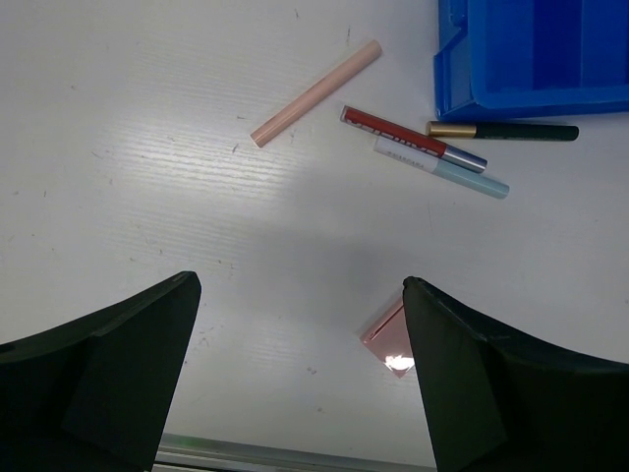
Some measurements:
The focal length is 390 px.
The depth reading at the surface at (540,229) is 0.349 m.
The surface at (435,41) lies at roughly 0.324 m from the camera.
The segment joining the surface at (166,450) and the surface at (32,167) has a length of 0.279 m.
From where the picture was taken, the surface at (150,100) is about 0.319 m away.
